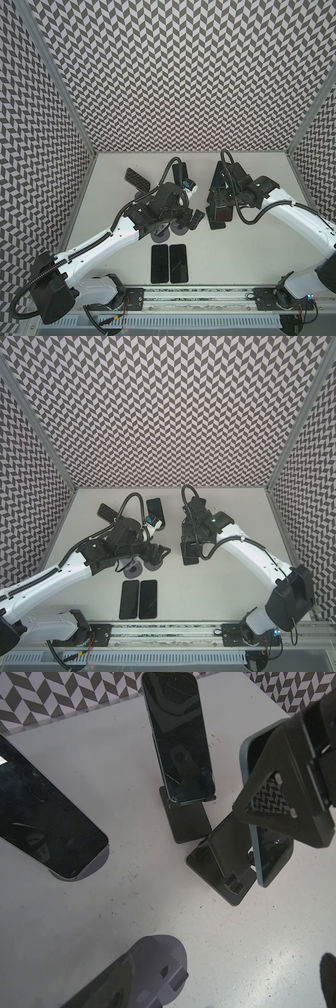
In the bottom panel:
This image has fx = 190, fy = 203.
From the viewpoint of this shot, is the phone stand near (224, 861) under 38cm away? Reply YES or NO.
YES.
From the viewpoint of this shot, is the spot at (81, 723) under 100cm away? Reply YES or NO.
YES.
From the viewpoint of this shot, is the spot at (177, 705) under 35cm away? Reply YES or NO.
YES.
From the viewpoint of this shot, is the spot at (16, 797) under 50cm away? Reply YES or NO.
YES.
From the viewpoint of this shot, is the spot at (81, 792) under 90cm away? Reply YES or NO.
YES.
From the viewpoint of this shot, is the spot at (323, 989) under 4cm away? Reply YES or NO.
NO.
